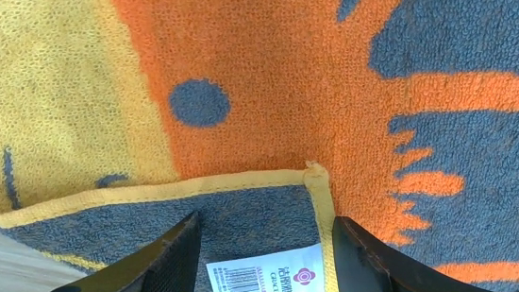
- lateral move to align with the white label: 4 millimeters to the right
